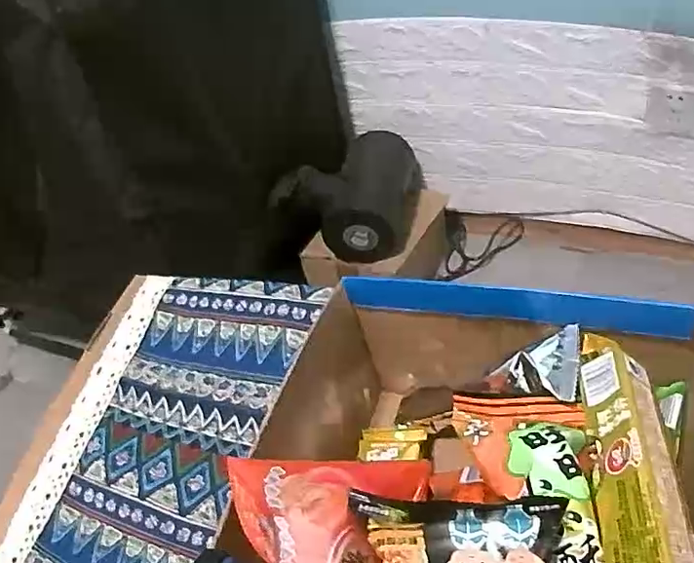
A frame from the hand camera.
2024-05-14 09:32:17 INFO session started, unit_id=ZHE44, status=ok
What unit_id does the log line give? The unit_id in the log line is ZHE44.
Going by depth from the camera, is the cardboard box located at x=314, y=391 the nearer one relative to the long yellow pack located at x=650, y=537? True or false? False
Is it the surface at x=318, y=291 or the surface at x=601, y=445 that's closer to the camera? The surface at x=601, y=445
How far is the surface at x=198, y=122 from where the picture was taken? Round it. 28 inches
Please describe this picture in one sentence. An open cardboard box holding colourful snack packets sits beside a blue patterned cloth, with a black cylindrical object on a smaller box in front of a white brick-textured wall and a black drape.
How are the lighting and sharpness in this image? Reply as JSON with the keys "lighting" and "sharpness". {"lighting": "bright on the wall and packets, very dark on the left", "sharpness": "slightly soft"}
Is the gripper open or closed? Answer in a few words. Can't tell; jaws not clearly visible.
